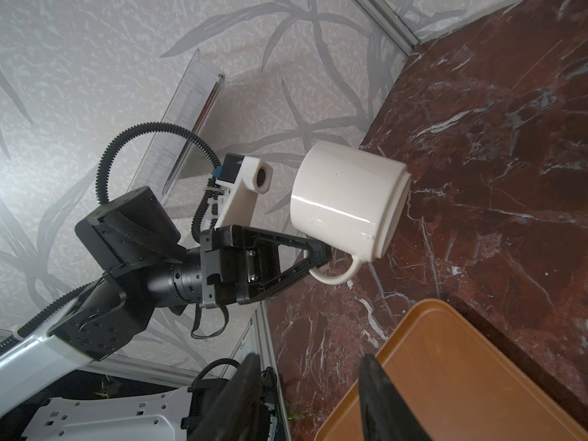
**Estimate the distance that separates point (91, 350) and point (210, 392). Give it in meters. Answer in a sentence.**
The distance of point (91, 350) from point (210, 392) is about 0.197 meters.

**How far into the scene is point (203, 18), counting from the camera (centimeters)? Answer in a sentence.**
The camera sees point (203, 18) at a depth of 51.2 centimeters.

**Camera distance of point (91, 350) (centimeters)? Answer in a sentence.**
The distance from the camera to point (91, 350) is 26.4 centimeters.

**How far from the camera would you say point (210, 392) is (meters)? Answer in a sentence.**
The range from the camera to point (210, 392) is 0.393 meters.

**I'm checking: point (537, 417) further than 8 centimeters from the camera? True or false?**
true

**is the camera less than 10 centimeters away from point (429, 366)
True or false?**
false

